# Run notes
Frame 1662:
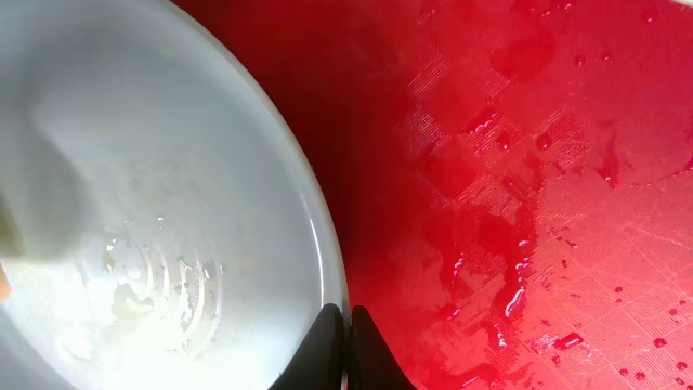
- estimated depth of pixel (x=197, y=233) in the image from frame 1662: 11 cm
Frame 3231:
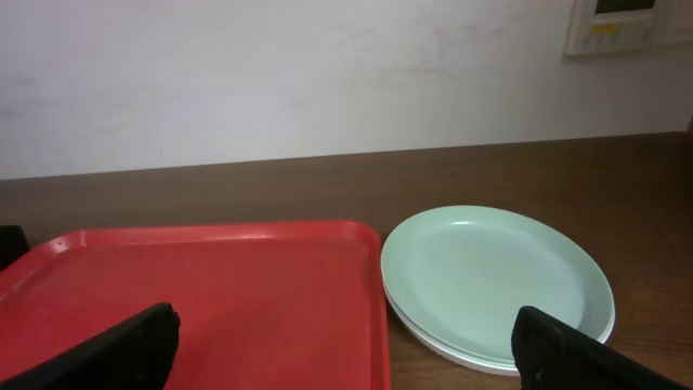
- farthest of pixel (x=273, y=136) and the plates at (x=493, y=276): Pixel (x=273, y=136)
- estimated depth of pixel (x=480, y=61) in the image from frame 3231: 56 cm
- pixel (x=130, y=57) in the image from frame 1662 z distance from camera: 11 cm
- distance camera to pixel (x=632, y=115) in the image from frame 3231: 60 cm
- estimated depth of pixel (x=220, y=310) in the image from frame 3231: 33 cm
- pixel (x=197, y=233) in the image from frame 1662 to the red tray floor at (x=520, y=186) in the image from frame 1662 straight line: 10 cm
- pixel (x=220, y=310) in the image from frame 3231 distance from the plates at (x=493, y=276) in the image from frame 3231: 26 cm
